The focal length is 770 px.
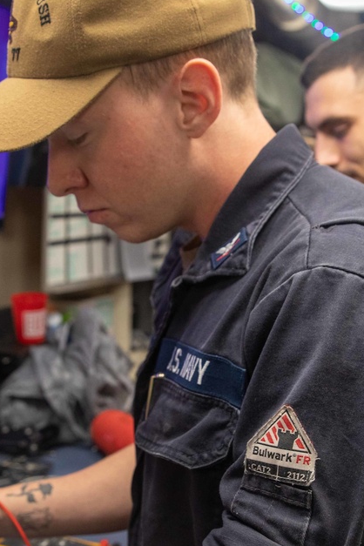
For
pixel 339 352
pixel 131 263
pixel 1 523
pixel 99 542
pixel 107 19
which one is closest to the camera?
pixel 339 352

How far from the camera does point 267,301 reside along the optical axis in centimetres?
78

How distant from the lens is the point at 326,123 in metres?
1.93

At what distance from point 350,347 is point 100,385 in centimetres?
165

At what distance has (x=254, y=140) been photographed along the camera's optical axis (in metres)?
0.96

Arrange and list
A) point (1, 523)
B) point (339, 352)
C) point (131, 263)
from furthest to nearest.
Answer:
point (131, 263) → point (1, 523) → point (339, 352)

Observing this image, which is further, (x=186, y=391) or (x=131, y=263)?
(x=131, y=263)

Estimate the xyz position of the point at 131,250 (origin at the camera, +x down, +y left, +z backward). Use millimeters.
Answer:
(-84, 197, -3053)

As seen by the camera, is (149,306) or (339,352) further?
(149,306)

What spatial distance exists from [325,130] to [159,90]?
1.15m

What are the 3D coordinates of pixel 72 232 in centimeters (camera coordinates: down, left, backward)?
(-14, 38, -272)

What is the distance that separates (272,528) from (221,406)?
18 centimetres

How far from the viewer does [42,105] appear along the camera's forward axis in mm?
870

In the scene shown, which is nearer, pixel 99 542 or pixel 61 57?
pixel 61 57

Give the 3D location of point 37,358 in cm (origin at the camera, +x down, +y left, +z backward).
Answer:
(26, 44, -232)

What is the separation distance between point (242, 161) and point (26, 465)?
1.26 meters

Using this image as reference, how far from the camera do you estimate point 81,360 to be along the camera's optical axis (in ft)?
7.78

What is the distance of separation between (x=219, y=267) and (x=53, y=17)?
0.33m

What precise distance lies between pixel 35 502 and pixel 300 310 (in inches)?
27.0

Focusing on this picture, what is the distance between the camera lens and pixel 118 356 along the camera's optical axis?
2.44m

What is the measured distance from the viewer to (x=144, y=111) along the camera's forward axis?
2.89ft

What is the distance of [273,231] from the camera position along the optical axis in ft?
2.91

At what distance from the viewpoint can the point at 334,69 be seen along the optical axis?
1.93 meters
